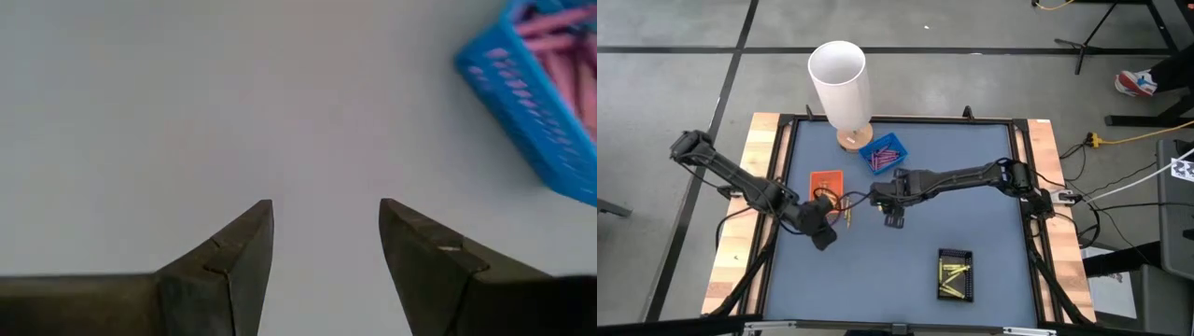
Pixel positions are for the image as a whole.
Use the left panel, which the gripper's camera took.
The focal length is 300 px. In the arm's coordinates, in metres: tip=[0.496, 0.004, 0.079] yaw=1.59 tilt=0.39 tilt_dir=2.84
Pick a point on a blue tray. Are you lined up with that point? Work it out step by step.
Blue tray: at (522, 104)
Going straight down, the gripper lands at: (299, 198)
Error right in the image: about 0.124 m
Error up in the image: about 0.056 m
Image right, in the arm's axes = (cos(yaw), sin(yaw)) = (cos(1.59), sin(1.59)) = (-0.019, 1.000)
Image up, in the arm's axes = (-sin(yaw), cos(yaw)) = (-1.000, -0.019)
Move = error right * image right + error up * image up = 0.124 * (-0.019, 1.000) + 0.056 * (-1.000, -0.019) = (-0.058, 0.123) m
Goal = tip + move = (0.496, 0.004) + (-0.058, 0.123) = (0.438, 0.127) m
Length of the move = sqrt((-0.058)^2 + 0.123^2) = 0.136 m
Lined up (within 0.02 m)? 0.136 >= 0.02, so no
